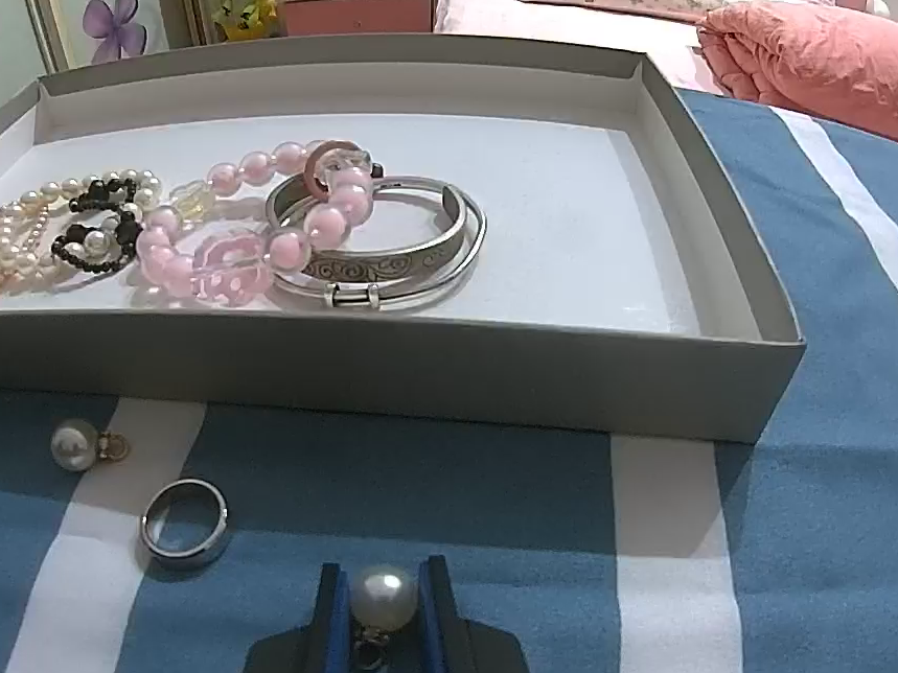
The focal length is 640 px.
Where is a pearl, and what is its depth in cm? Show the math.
Position in the image: (384, 594)
Endpoints: (384, 564), (384, 632)
Apparent size = 632 - 564 = 68 px
Real size ~ 1.3 cm
Depth = focal length * real size / apparent size = 640 * 1.3 / 68 = 12.2 cm
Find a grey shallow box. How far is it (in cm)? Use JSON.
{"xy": [622, 296], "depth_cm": 18.1}
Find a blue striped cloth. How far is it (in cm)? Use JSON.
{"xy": [883, 588], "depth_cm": 11.6}
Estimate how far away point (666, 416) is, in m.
0.140
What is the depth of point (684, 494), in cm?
13.8
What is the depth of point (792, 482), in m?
0.137
